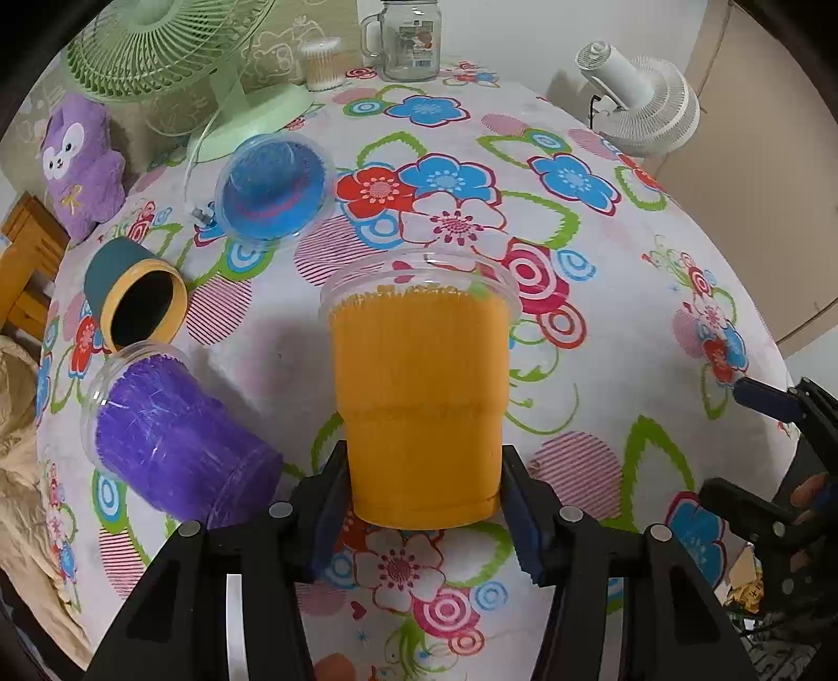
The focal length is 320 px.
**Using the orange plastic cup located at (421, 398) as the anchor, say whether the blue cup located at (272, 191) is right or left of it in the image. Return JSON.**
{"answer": "left"}

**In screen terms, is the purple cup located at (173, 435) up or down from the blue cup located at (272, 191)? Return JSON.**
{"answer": "down"}

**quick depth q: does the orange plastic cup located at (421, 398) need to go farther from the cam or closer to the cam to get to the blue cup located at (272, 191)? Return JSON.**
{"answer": "farther"}

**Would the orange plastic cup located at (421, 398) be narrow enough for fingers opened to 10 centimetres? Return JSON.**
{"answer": true}

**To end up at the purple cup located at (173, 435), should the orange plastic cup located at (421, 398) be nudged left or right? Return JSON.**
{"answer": "left"}

